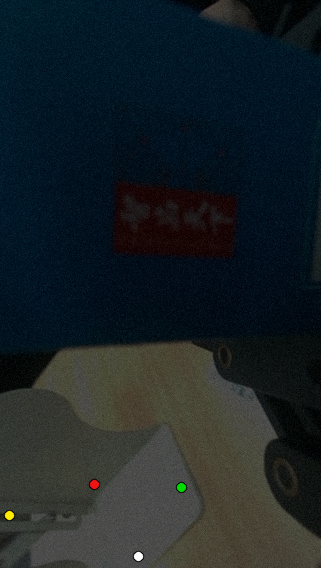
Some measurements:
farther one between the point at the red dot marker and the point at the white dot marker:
the point at the red dot marker
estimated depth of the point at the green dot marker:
0.265 m
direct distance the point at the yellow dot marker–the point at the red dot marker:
0.081 m
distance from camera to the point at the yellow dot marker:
0.276 m
